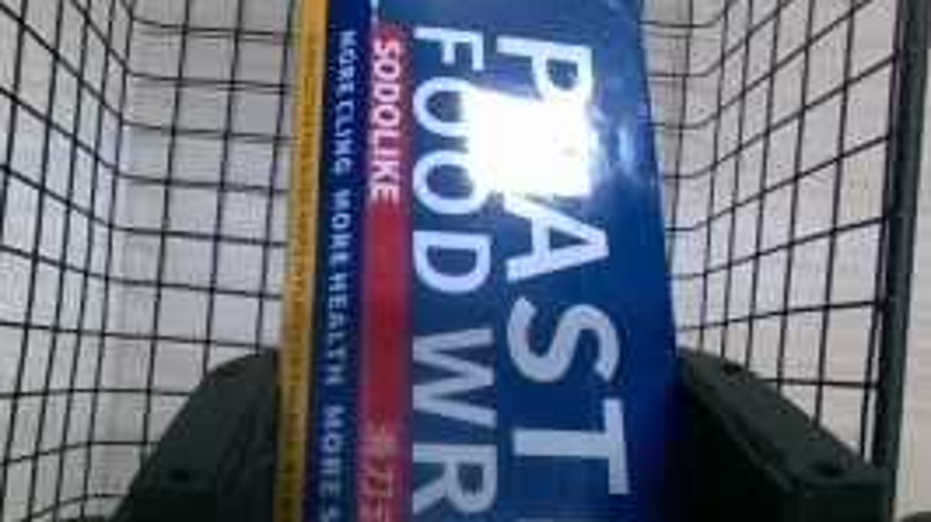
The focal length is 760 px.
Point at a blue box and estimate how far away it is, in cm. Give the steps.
Position in the image: (498, 394)
Edge pixels: (309, 357), (677, 357)
Apparent size = 677 - 309 = 368 px
True size ≈ 3.9 cm
Depth = focal length · true size / apparent size = 760 · 3.9 / 368 = 8.1 cm
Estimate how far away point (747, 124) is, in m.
0.197
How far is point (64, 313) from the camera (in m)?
0.188
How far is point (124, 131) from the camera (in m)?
0.189
